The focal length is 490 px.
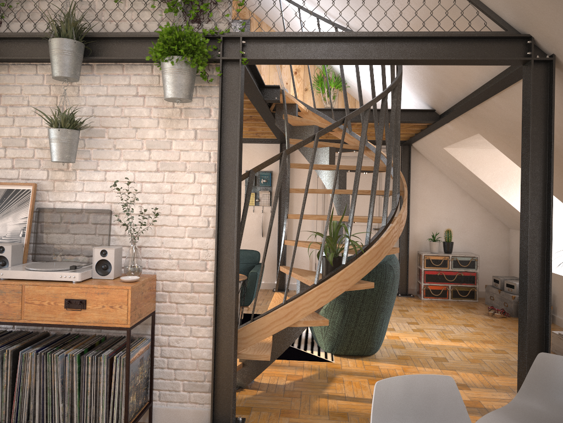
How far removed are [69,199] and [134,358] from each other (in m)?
1.15

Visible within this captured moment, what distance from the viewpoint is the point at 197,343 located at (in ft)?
10.4

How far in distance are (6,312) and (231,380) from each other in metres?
1.39

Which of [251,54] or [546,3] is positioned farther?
[251,54]

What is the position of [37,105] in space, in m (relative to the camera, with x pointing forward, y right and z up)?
(3.28, -1.64, 0.57)

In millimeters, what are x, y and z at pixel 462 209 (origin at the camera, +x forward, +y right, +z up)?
(7662, 2849, -295)

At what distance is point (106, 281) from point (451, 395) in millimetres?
2022

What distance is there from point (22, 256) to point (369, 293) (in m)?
2.84

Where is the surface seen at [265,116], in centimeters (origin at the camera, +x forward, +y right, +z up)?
(524, -17, 80)

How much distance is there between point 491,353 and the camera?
4788 mm

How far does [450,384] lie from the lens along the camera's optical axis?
67.7 inches

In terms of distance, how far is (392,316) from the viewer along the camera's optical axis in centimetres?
620

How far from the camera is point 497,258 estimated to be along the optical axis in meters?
7.61

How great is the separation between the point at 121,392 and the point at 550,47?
3.20 meters

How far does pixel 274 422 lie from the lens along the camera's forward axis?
10.5 ft

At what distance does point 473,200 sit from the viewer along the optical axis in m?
7.65

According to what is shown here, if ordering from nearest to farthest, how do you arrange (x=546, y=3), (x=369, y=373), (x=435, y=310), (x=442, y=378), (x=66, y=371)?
(x=442, y=378), (x=546, y=3), (x=66, y=371), (x=369, y=373), (x=435, y=310)

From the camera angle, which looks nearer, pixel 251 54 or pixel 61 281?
pixel 61 281

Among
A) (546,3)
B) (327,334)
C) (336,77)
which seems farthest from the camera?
(336,77)

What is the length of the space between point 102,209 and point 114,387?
111cm

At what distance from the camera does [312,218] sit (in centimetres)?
420

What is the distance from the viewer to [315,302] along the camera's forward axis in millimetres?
3281

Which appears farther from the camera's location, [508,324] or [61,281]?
[508,324]
